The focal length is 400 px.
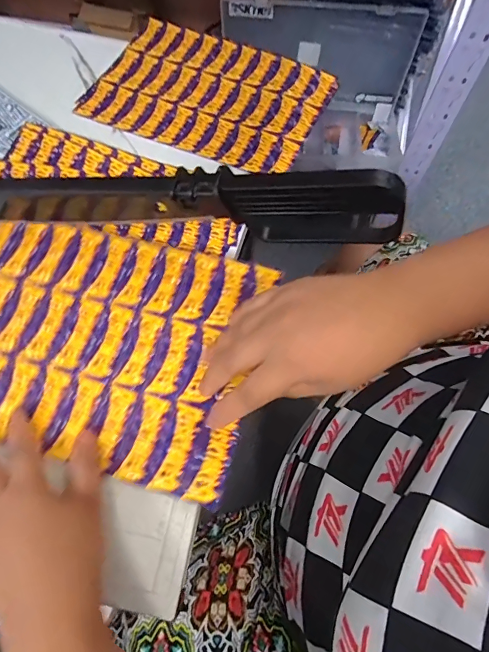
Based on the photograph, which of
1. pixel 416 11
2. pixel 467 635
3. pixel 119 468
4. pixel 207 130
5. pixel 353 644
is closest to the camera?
pixel 467 635

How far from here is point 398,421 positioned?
12.12 inches

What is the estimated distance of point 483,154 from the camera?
105.0cm

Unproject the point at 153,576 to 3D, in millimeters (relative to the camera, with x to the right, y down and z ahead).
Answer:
(-58, 159, 256)

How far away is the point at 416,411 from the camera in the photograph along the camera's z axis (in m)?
0.302

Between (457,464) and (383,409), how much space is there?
124 millimetres

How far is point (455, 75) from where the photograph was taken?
0.581 meters

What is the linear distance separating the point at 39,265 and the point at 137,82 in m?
0.275

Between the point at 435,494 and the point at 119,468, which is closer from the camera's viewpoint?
the point at 435,494

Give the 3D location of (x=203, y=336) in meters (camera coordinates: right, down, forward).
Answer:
(-0.032, 0.009, 0.316)

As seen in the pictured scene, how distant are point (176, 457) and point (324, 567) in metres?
0.134

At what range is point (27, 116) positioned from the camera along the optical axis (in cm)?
43.6

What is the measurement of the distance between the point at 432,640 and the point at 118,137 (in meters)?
0.492

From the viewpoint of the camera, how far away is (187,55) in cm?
49.3

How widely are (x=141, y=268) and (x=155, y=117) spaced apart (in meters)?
0.219

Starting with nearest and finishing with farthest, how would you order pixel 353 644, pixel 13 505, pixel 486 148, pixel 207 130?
pixel 353 644 < pixel 13 505 < pixel 207 130 < pixel 486 148

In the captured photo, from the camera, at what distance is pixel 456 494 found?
197mm

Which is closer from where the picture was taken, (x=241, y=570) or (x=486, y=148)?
(x=241, y=570)

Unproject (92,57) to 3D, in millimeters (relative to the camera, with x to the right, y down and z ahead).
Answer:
(-188, -330, 495)

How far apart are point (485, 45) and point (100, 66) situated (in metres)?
0.504

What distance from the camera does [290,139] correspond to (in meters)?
0.442

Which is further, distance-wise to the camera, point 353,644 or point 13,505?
point 13,505

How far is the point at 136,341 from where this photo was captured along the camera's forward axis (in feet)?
1.042
